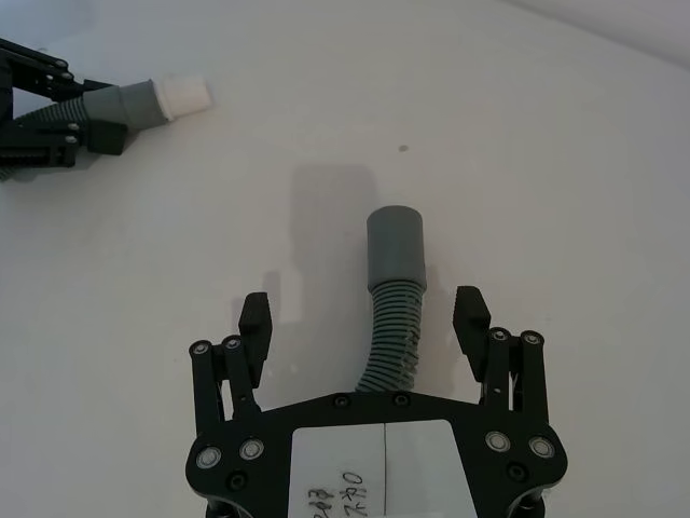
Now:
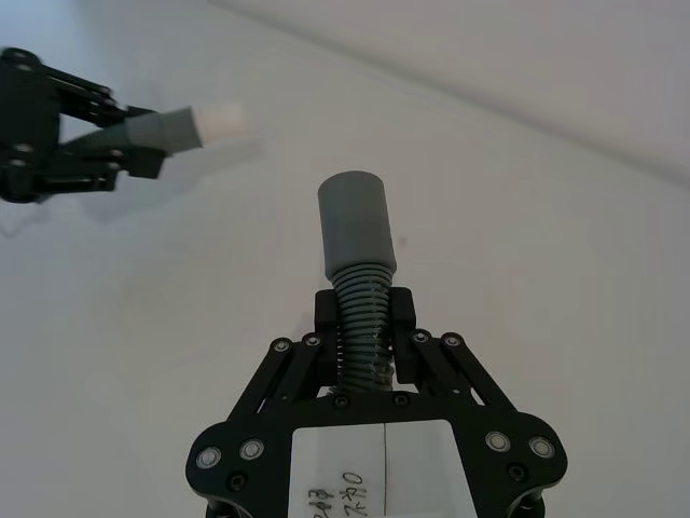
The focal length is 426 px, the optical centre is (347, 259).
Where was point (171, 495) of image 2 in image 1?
[185, 443]
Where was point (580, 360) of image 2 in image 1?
[585, 312]
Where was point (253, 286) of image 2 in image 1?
[258, 238]
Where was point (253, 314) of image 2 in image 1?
[259, 266]
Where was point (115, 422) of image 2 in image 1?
[123, 374]
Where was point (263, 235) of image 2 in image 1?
[266, 186]
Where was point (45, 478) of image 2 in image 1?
[55, 428]
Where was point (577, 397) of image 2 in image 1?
[582, 346]
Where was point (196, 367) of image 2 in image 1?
[203, 319]
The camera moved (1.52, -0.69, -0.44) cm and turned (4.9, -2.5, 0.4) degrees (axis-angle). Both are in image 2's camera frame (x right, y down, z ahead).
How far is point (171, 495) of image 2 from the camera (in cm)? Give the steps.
Same point in image 1: (185, 443)
Lens distortion: small
Corrected for the turn = (185, 443) rotated by (-4.9, 2.5, -0.4) degrees = (201, 486)
Parallax in x = 201 - 171 = 30 px
Pixels from centre = 201 - 347 = -146 px
Depth = (focal length · move right - pixels from centre · move ahead) / parallax = (426 · 1.52 - (-146) · (-0.44)) / 30 = (647.52 - 64.24) / 30 = 583.28 / 30 = 19.4 cm
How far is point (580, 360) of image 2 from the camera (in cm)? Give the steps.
Same point in image 1: (585, 312)
Lens distortion: small
Corrected for the turn = (585, 312) rotated by (-4.9, 2.5, -0.4) degrees = (614, 350)
Parallax in x = 614 - 580 = 34 px
Pixels from centre = 614 - 347 = 267 px
Depth = (focal length · move right - pixels from centre · move ahead) / parallax = (426 · 1.52 - 267 · (-0.44)) / 34 = (647.52 - (-117.48)) / 34 = 765 / 34 = 22.5 cm
